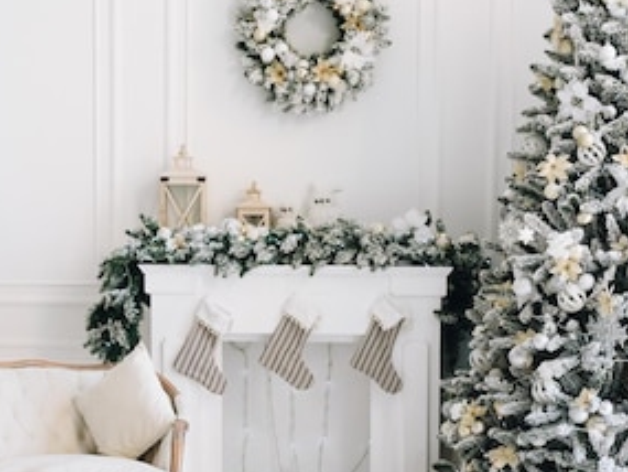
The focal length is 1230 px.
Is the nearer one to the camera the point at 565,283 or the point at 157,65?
the point at 565,283

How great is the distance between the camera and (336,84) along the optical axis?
5399 mm

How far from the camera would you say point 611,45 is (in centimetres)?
439

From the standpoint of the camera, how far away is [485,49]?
18.1 ft

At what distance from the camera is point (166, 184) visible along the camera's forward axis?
5470 mm

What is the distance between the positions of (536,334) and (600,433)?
42 cm

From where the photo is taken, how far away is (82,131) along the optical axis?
568 cm

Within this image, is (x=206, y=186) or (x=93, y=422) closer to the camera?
(x=93, y=422)

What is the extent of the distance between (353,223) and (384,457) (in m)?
1.01

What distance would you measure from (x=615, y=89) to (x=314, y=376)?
1.97 metres

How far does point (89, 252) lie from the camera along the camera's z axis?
5674 millimetres

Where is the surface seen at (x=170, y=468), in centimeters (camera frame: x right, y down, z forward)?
(-51, 83, 445)

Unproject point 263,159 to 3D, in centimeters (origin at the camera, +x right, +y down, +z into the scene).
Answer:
(-23, -34, 560)

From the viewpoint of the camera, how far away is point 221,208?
562 centimetres

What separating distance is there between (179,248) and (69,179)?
30.8 inches

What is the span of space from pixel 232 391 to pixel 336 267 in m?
0.83

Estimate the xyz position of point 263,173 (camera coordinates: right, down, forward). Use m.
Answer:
(-0.23, -0.28, 5.60)

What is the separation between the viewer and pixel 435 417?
5231 mm

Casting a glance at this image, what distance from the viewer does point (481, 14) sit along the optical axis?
5.50 metres

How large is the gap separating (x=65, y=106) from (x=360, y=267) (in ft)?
5.22
